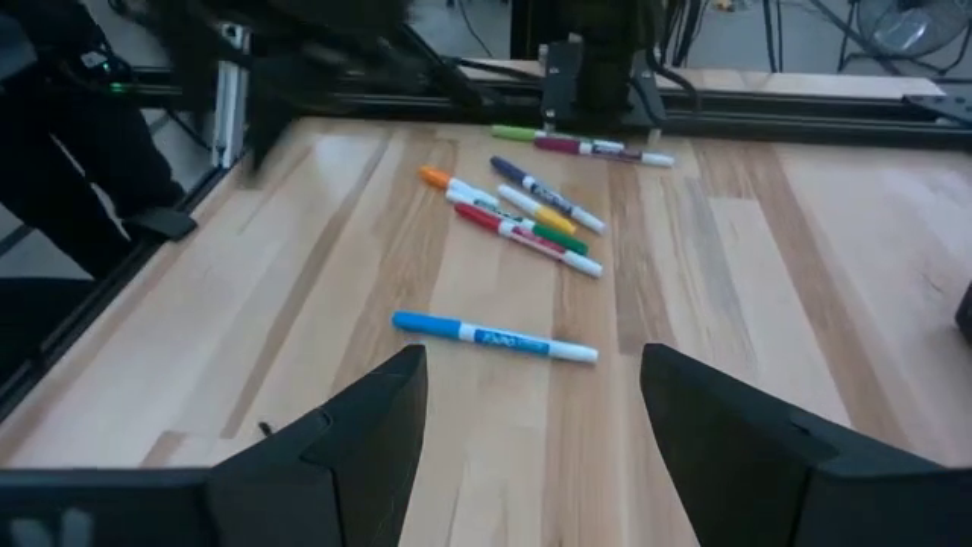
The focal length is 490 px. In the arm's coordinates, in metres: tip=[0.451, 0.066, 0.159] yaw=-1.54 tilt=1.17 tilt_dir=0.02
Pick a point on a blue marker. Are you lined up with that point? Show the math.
Blue marker: pixel (494, 335)
Where the gripper would land, going straight down: below the picture
Error right in the picture ≈ -0.001 m
Error up in the picture ≈ 0.138 m
Picture right, in the arm's axes = (cos(yaw), sin(yaw)) = (cos(-1.54), sin(-1.54)) = (0.031, -1.000)
Picture up, in the arm's axes = (-sin(yaw), cos(yaw)) = (1.000, 0.031)
Move = error right × picture right + error up × picture up = -0.001 × (0.031, -1.000) + 0.138 × (1.000, 0.031) = (0.138, 0.005) m
Goal = tip + move = (0.451, 0.066) + (0.138, 0.005) = (0.589, 0.071) m
Length of the move = √(0.138² + 0.005²) = 0.138 m
Lined up (within 0.02 m)? 0.138 ≥ 0.02, so no
